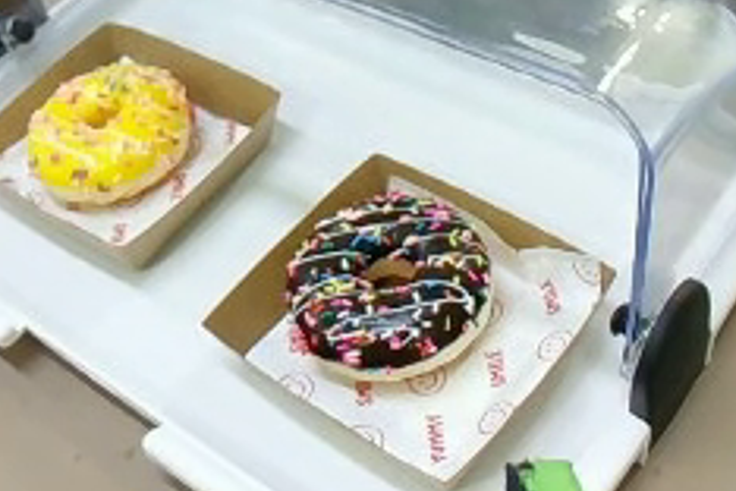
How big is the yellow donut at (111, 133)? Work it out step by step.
Actual span ≈ 9.1 cm
Opposite edges: (33, 165), (187, 107)
Span in the image = sqrt((187 - 33)^2 + (165 - 107)^2) = 165 px
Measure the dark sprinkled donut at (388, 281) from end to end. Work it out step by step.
Actual span ≈ 9.0 cm
Opposite edges: (297, 321), (485, 249)
Span in the image = sqrt((485 - 297)^2 + (321 - 249)^2) = 201 px
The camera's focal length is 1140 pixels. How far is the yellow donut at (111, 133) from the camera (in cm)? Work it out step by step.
Depth = focal length * actual span / span in the image = 1140 * 9.1 / 165 = 62.9 cm
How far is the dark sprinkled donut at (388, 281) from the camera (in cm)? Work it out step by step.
Depth = focal length * actual span / span in the image = 1140 * 9.0 / 201 = 51.0 cm
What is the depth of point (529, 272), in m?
0.511
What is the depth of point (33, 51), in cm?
70.9
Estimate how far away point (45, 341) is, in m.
0.544
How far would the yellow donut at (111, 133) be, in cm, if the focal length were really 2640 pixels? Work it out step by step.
Depth = focal length * actual span / span in the image = 2640 * 9.1 / 165 = 145.6 cm
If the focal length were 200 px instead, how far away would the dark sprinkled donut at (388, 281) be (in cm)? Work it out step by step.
Depth = focal length * actual span / span in the image = 200 * 9.0 / 201 = 9.0 cm
